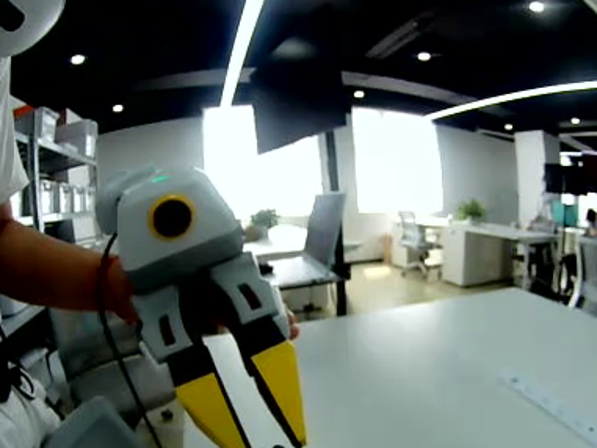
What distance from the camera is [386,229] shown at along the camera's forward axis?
16.984 ft

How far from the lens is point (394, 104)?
5.152m

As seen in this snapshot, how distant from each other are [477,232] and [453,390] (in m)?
3.553

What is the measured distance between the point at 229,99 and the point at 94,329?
362.6 centimetres

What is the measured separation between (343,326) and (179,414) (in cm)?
123.4

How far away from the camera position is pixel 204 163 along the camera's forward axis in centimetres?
448.2

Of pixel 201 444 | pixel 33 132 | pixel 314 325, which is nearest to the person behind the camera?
pixel 201 444

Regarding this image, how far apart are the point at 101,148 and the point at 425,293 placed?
470.3 cm

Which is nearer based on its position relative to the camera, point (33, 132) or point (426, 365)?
point (426, 365)

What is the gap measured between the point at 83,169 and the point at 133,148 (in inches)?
52.07

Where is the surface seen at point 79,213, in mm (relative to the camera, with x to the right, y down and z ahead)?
(-1810, -188, 2369)

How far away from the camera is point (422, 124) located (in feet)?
17.469

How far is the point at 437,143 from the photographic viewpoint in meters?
5.379

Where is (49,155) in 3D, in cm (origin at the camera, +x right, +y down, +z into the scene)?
(-188.1, -66.7, 204.1)

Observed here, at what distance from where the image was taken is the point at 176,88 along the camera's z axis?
154.09 inches

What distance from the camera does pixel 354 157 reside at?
5049 millimetres

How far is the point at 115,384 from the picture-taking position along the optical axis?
1.140 meters

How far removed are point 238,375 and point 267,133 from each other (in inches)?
35.89

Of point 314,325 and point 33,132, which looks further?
point 33,132

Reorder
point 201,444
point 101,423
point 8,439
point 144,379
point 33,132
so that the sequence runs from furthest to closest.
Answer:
point 33,132 > point 144,379 > point 201,444 > point 101,423 > point 8,439

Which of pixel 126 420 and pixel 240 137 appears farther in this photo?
pixel 240 137

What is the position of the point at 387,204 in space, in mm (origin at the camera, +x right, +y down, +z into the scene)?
(1404, -348, 5168)

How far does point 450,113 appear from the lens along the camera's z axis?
17.141ft
